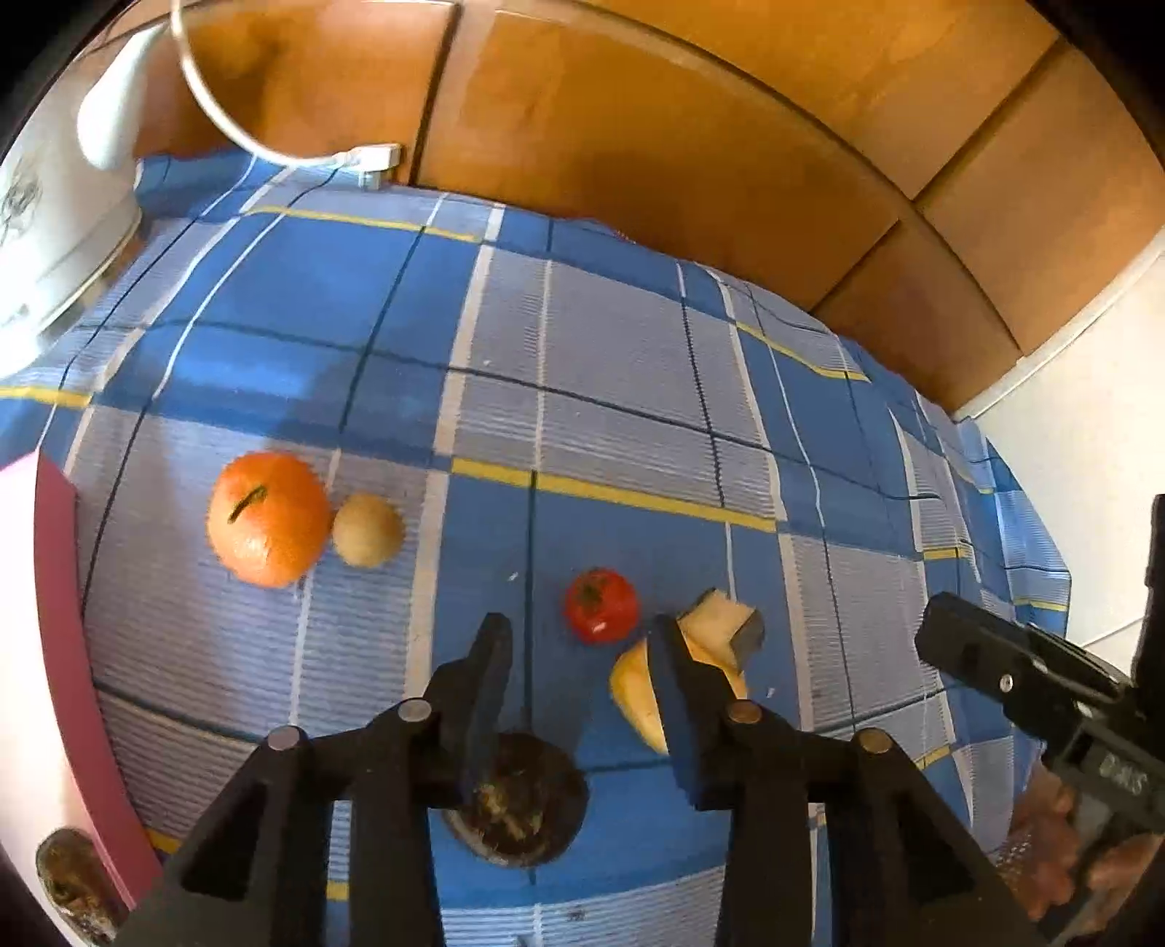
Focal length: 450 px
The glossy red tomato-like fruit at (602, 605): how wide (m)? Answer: ~0.026 m.
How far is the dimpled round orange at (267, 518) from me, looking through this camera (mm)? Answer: ~103 mm.
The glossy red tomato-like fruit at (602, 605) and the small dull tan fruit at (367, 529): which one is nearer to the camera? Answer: The small dull tan fruit.
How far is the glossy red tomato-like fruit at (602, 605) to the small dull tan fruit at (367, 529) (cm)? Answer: ~8.0 cm.
